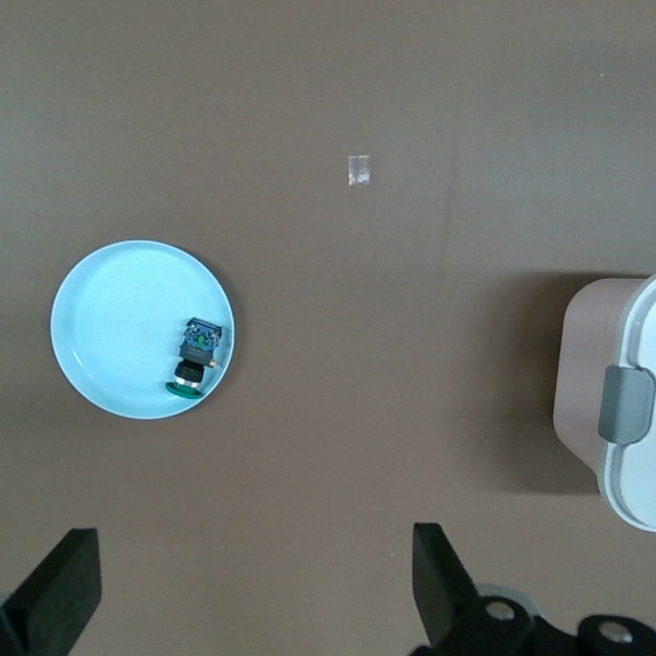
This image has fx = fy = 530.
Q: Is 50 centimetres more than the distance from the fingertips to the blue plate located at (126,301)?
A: yes
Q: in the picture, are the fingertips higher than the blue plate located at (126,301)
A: no
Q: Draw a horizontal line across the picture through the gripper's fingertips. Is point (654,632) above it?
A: no
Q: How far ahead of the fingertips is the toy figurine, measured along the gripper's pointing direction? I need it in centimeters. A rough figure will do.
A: 37 centimetres
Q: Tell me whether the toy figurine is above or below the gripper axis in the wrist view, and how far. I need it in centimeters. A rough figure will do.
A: up 3 centimetres
